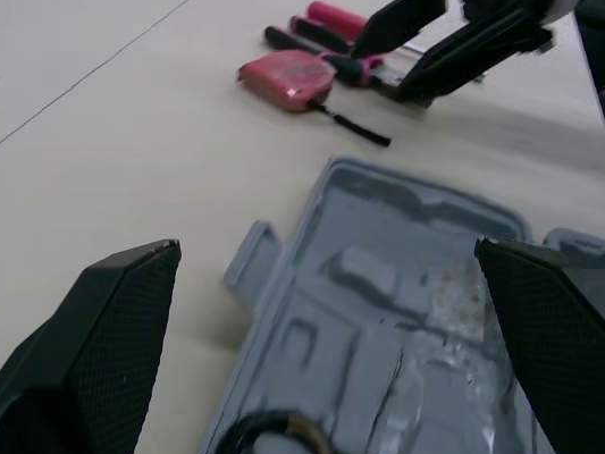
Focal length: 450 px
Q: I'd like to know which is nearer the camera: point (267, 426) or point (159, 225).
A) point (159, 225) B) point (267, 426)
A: B)
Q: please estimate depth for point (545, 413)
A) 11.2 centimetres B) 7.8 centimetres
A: B)
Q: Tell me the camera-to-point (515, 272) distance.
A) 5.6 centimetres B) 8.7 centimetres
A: B)
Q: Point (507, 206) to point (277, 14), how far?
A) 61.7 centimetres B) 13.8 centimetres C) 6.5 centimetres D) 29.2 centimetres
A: D)
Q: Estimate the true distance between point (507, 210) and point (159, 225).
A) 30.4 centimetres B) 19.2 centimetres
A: B)
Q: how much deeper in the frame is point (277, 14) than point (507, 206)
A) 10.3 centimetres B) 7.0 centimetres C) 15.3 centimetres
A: C)
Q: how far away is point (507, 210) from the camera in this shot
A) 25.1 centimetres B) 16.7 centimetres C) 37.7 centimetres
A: A)
